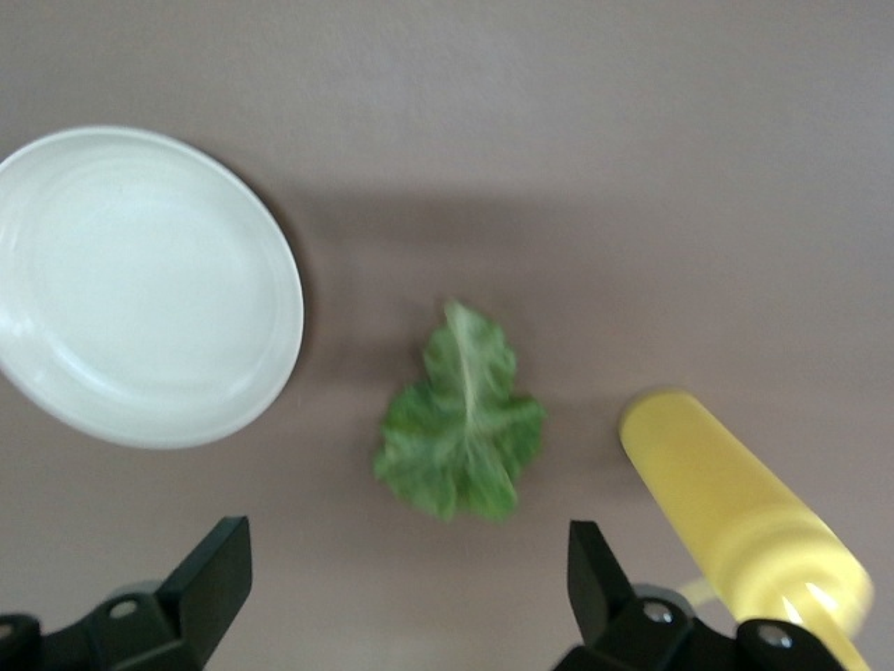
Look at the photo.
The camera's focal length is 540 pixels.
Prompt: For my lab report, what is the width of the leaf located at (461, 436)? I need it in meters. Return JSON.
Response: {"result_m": 0.109}

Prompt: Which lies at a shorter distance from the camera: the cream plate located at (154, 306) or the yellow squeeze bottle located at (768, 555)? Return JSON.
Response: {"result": "yellow squeeze bottle"}

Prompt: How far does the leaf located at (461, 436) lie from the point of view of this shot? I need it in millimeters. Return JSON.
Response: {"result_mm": 381}

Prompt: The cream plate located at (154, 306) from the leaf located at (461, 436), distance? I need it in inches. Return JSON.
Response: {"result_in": 8.8}

